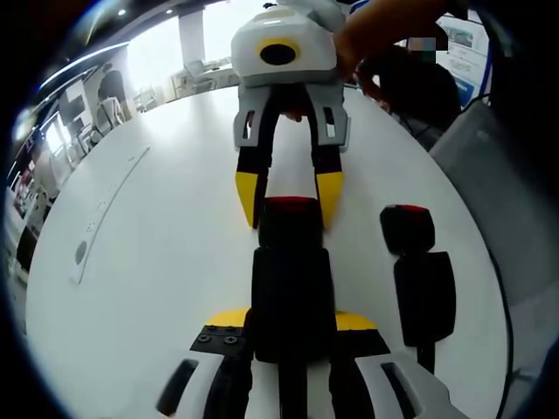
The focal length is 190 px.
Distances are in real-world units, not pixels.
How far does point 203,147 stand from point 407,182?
300mm

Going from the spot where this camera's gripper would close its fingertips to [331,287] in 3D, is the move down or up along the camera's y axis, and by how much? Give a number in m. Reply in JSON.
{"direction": "up", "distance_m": 0.020}

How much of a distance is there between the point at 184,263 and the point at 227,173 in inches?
4.67

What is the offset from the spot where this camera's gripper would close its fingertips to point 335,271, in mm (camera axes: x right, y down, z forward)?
(35, -19, 25)

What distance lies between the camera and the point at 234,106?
1.195 feet

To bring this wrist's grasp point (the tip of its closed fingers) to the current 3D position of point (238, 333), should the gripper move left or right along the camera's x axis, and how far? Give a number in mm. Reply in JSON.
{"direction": "left", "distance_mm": 27}

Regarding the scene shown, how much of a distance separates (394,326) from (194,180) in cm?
25.9

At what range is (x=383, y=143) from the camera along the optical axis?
263 millimetres

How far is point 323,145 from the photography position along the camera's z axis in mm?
134

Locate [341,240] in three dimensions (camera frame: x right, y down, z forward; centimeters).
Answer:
(4.7, 1.5, 15.7)

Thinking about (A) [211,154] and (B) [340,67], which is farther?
(A) [211,154]

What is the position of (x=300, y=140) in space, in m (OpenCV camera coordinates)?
(0.018, -0.123, 0.255)

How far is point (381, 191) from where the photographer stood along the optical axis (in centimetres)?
19.4

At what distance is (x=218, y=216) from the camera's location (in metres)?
0.17

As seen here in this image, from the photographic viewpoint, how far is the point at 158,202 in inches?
7.27

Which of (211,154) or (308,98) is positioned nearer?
(308,98)

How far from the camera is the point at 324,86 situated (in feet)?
0.40

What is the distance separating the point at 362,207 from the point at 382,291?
8.8 cm

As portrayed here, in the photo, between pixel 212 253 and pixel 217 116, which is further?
pixel 217 116

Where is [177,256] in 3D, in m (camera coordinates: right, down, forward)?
(-0.101, 0.031, 0.146)

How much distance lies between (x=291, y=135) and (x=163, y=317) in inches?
11.09

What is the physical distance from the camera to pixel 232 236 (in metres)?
0.16

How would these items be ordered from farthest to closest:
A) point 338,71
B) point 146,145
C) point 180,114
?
point 180,114 → point 146,145 → point 338,71

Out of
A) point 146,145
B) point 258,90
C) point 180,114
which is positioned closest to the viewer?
point 258,90

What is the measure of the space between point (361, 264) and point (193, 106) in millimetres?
572

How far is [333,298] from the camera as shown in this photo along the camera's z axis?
0.10 m

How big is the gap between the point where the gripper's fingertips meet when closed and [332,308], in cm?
3.1
